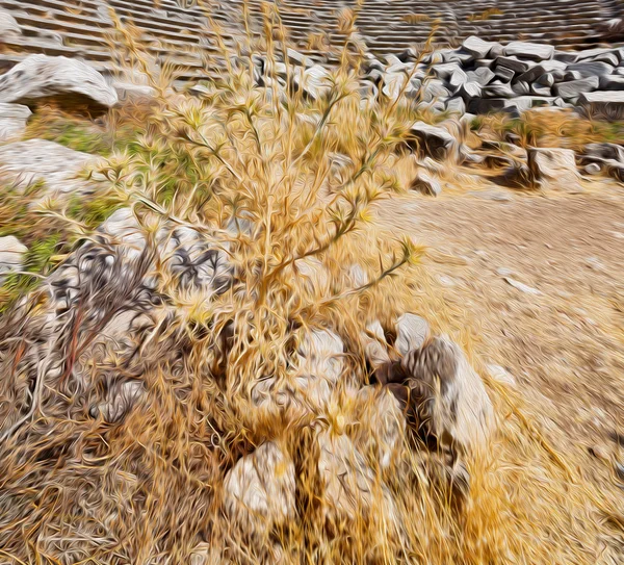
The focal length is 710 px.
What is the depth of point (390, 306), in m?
1.574
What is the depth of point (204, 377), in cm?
140.3
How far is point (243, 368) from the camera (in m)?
1.370
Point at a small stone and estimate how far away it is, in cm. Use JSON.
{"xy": [447, 395], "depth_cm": 134.6}
